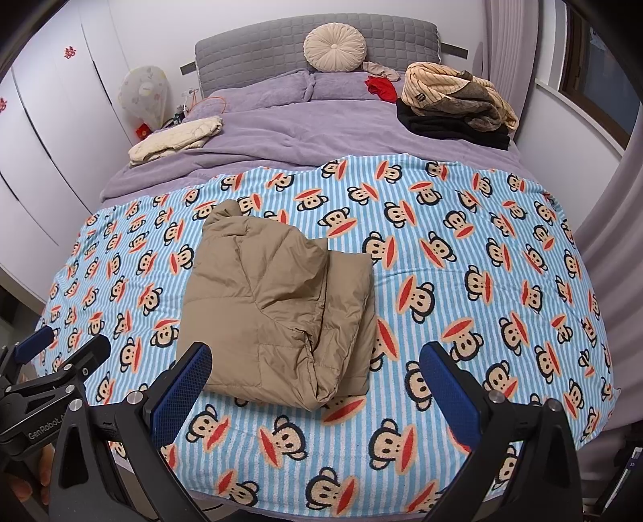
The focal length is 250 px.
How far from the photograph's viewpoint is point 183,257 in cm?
53.2

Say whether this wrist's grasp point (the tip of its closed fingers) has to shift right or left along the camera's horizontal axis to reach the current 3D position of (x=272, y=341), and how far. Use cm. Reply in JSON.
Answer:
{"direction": "left", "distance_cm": 5.4}

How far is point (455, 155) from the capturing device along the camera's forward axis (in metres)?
0.631

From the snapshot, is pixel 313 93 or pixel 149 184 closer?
pixel 149 184

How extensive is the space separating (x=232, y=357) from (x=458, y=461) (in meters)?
0.359

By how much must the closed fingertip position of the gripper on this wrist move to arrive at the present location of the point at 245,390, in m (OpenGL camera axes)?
(-0.083, -0.101, -0.132)

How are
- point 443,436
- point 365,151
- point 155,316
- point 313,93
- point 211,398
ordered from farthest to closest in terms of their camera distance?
point 313,93 > point 365,151 > point 155,316 > point 211,398 > point 443,436

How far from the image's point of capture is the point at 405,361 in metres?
0.360

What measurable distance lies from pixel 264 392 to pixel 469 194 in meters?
0.651

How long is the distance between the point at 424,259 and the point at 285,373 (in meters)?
0.342

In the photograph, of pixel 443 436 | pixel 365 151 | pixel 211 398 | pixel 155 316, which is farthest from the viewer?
pixel 365 151

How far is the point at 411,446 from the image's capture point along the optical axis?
0.269 m

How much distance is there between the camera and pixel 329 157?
0.658 metres

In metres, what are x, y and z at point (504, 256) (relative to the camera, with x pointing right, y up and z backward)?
(0.427, 0.040, -0.435)

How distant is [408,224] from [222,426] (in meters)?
0.527

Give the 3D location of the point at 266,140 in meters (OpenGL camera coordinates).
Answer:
(-0.167, 0.461, -0.754)

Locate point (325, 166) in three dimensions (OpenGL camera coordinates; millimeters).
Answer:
(30, 298, -642)

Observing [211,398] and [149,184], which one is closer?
[211,398]

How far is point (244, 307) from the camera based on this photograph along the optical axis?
0.321 metres

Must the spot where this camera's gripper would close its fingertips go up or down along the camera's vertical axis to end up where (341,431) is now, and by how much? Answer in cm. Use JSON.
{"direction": "down", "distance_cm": 19.2}

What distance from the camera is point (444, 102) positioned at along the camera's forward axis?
0.586 metres

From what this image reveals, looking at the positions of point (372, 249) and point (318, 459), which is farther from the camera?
point (372, 249)

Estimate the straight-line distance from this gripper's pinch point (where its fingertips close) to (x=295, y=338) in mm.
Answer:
175

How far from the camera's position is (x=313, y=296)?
355 mm

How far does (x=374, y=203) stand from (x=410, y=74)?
564 mm

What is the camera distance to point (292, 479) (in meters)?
0.252

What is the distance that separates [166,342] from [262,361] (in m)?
0.270
